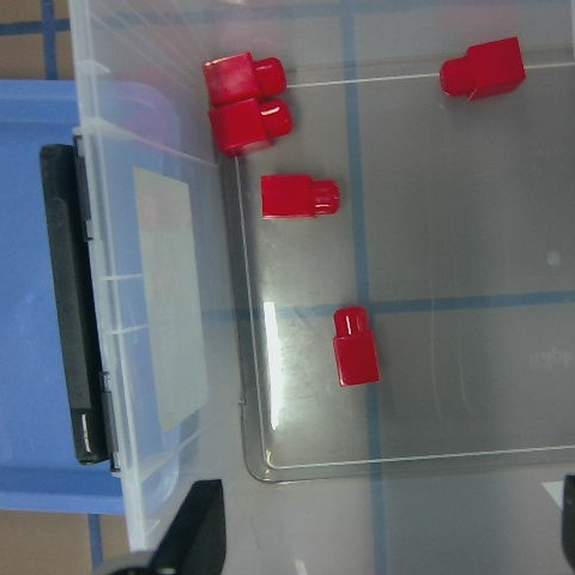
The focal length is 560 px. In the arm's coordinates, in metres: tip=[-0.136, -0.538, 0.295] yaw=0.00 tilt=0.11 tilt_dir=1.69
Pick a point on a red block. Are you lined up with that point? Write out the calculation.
Red block: pixel (491, 68)
Where the gripper would land: (371, 364)
Gap right in the picture ≈ 0.091 m
Gap up in the picture ≈ 0.213 m
Picture right, in the arm's axes = (cos(yaw), sin(yaw)) = (cos(0.00), sin(0.00)) = (1.000, 0.000)
Picture up, in the arm's axes = (-sin(yaw), cos(yaw)) = (0.000, 1.000)
Move = gap right × picture right + gap up × picture up = 0.091 × (1.000, 0.000) + 0.213 × (0.000, 1.000) = (0.091, 0.213) m
New position = tip + move = (-0.136, -0.538) + (0.091, 0.213) = (-0.045, -0.325) m
Distance to move = √(0.091² + 0.213²) = 0.232 m
Lined up (within 0.02 m)? 0.232 ≥ 0.02, so no
